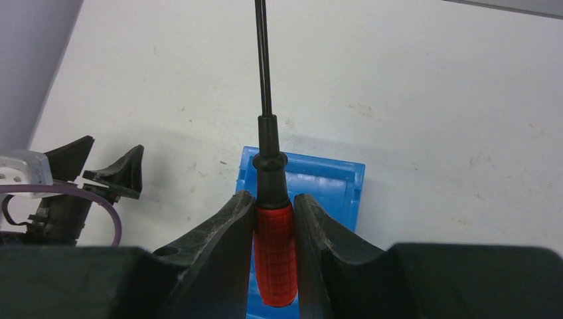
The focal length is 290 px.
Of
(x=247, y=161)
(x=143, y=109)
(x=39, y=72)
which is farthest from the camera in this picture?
(x=39, y=72)

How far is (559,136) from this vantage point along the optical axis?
40.4 centimetres

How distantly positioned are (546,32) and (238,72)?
47.5 centimetres

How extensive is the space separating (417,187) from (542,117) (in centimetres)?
20.2

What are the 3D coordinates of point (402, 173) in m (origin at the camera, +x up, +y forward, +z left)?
(-0.022, 0.436, -0.186)

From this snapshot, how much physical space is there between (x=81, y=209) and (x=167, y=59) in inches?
11.66

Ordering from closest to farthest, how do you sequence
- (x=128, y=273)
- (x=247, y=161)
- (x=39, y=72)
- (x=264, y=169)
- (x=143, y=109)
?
(x=128, y=273), (x=264, y=169), (x=247, y=161), (x=143, y=109), (x=39, y=72)

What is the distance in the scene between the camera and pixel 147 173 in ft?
1.67

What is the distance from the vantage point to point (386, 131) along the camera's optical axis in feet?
1.46

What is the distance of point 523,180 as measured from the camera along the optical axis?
406 millimetres

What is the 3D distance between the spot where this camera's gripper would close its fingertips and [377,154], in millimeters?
335

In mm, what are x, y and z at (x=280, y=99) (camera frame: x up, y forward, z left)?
(100, 482, -2)

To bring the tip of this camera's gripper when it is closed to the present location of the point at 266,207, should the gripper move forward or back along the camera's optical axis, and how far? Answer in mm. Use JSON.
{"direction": "back", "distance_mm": 25}

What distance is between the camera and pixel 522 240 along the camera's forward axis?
0.40 metres

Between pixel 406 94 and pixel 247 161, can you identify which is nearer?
pixel 247 161

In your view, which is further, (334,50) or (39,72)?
(39,72)

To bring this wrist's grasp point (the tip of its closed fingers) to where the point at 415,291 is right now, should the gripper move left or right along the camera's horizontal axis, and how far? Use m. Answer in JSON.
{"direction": "right", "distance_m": 0.018}

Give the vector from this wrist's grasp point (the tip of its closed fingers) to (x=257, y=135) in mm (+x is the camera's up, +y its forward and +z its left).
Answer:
(58, 333, 34)

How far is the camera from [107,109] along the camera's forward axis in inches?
21.23

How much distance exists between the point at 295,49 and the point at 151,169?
12.90 inches

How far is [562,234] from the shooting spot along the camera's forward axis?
0.39 metres

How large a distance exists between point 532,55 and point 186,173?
0.57 meters

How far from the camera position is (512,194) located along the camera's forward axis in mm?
407

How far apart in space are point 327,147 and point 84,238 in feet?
1.52

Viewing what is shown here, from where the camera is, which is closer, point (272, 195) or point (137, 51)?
point (272, 195)

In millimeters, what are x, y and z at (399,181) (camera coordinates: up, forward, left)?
(-34, 435, -182)

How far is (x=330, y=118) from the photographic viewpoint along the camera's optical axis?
0.46 meters
